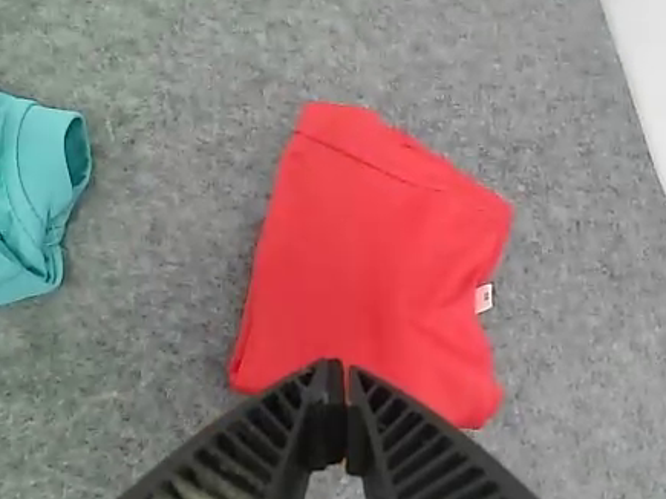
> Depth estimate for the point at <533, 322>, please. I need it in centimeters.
43.2 cm
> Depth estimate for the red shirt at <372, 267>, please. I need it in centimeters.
35.2 cm
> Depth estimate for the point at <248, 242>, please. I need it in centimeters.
37.2 cm
